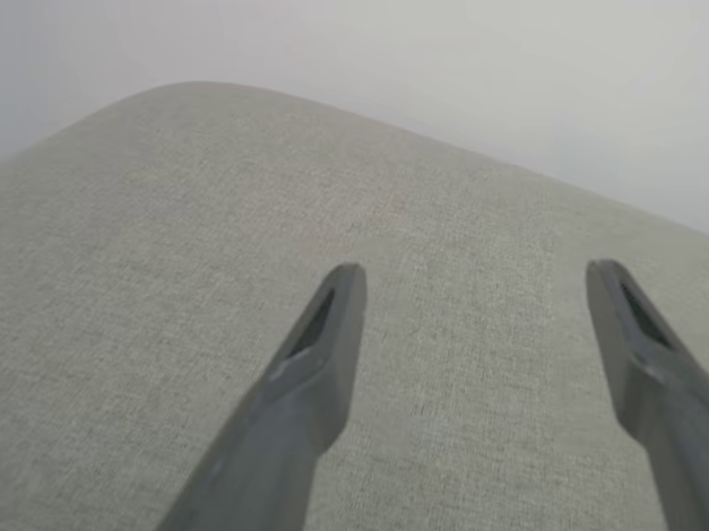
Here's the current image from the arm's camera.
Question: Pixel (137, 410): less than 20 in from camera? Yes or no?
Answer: Yes

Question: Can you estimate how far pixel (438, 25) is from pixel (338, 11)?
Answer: Approximately 4.3 in

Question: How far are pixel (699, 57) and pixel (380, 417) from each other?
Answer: Approximately 20.5 in

